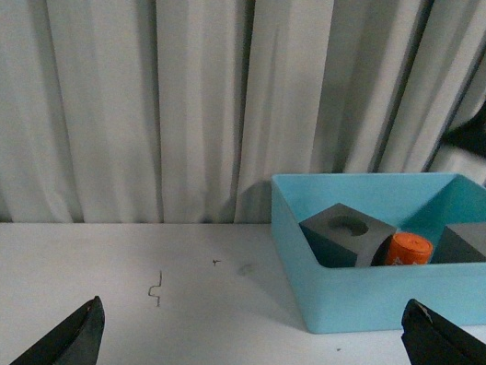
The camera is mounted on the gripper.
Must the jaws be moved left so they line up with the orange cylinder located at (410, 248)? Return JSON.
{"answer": false}

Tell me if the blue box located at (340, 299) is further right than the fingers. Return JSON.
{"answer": true}

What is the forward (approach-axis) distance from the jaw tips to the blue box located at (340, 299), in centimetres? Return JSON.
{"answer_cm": 22.3}

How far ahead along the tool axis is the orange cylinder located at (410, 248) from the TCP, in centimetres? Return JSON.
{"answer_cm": 28.9}

